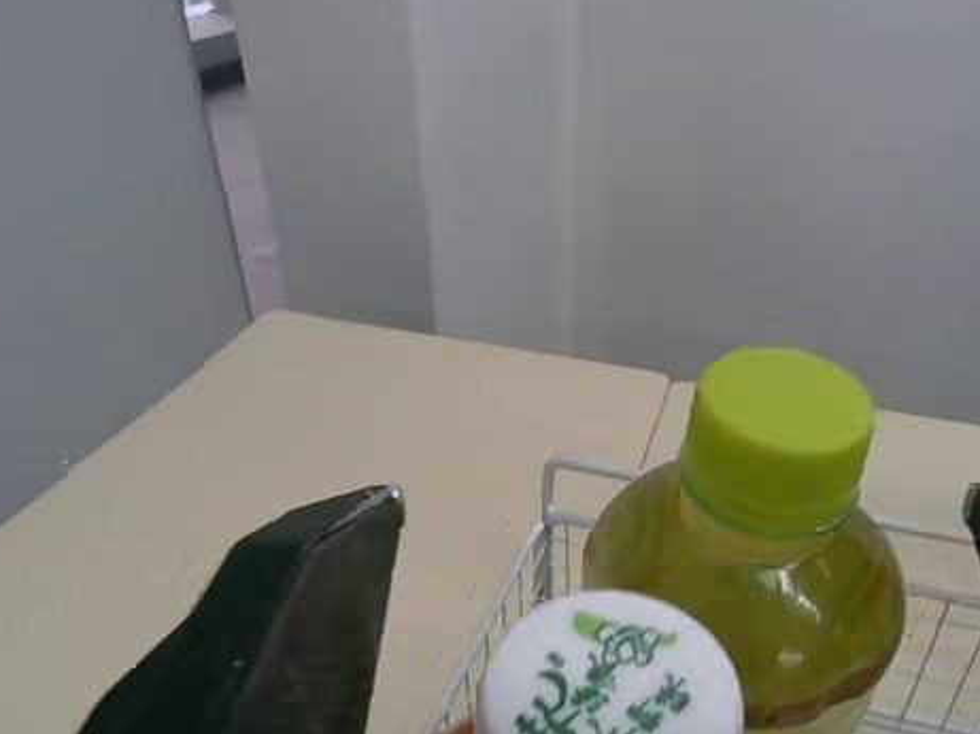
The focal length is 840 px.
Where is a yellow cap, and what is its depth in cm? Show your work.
Pixel: (779, 424)
Edge pixels: (749, 530), (803, 352)
Span in pixels = sqrt((803 - 749)**2 + (530 - 352)**2) = 186 px
True span ~ 3.1 cm
Distance from the camera = focal length * true span / span in pixels = 840 * 3.1 / 186 = 14.0 cm
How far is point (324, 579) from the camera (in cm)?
7.5
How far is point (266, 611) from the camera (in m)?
0.067
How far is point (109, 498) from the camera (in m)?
0.561
